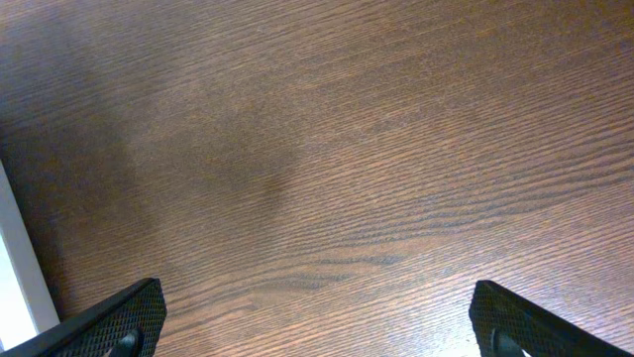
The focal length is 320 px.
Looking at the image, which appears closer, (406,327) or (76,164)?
(406,327)

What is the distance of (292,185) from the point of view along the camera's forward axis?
22.2 centimetres

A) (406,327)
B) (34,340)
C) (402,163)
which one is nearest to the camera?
(34,340)

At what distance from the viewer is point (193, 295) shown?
21.1 cm

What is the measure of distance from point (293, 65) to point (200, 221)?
0.131 m

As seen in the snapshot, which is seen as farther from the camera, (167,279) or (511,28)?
(511,28)

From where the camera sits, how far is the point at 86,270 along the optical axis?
0.216m

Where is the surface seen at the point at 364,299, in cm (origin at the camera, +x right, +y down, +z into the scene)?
(3.2, 7.9, 20.6)

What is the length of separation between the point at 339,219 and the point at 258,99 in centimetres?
10.5

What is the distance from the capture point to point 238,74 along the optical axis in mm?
241

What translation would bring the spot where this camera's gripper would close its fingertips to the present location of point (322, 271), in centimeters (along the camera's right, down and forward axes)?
(0.6, 2.7, 11.6)

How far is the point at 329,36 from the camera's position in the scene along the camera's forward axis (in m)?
0.244

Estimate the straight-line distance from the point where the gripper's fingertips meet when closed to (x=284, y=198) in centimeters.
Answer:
12.9

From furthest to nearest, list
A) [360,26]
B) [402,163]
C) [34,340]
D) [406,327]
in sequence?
[360,26], [402,163], [406,327], [34,340]

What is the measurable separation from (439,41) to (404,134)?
7.9 cm

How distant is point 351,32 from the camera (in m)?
0.244

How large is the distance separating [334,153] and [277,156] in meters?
0.040

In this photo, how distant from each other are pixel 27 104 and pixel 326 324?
0.275 metres

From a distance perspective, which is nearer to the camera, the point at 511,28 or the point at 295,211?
the point at 295,211

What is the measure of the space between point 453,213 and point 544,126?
0.092 meters

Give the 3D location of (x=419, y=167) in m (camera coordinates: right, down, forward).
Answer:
(0.073, -0.007, 0.221)

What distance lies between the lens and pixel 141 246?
21.8cm

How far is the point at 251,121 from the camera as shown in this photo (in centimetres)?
23.3

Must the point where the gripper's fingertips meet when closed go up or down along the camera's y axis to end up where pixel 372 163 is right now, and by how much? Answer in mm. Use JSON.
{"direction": "up", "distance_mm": 45}

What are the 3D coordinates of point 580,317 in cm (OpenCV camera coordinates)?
(16.6, 8.8, 19.9)

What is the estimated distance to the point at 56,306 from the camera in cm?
21.2

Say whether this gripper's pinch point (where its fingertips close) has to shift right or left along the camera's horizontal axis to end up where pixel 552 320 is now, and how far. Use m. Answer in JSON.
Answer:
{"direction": "right", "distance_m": 0.050}
